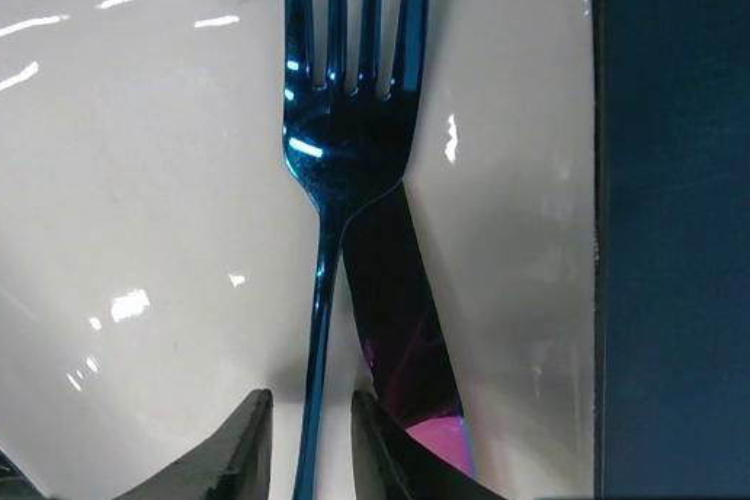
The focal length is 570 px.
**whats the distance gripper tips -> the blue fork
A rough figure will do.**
I estimate 0.07 meters.

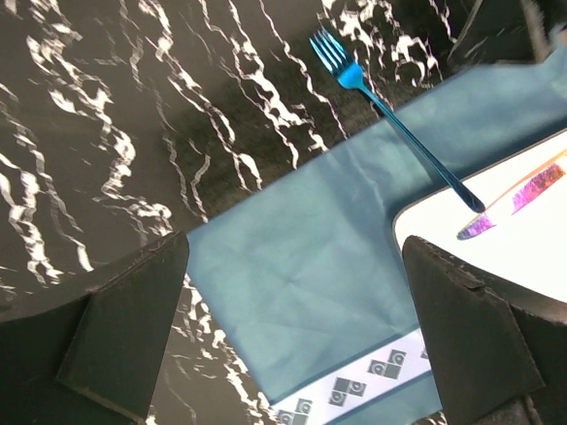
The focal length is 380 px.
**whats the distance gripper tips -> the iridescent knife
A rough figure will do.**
I estimate 0.30 meters.

